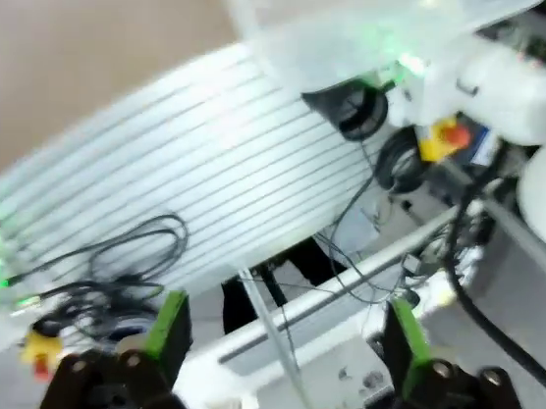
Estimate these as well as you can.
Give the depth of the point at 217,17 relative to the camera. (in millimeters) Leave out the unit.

288

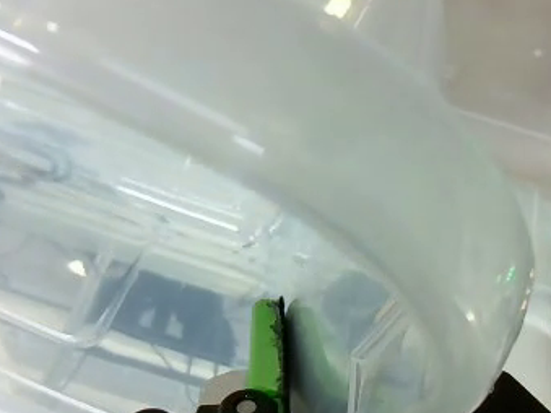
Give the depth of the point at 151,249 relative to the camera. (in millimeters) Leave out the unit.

233

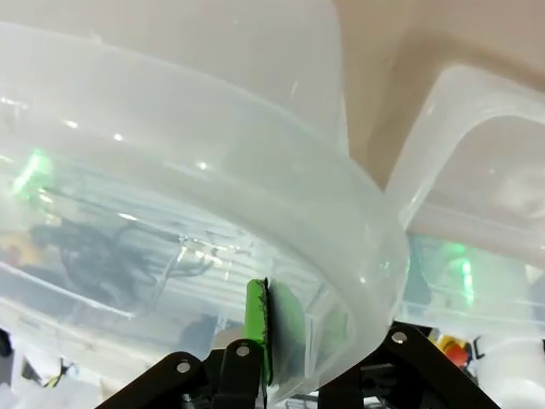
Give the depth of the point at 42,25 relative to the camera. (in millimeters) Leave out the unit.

262

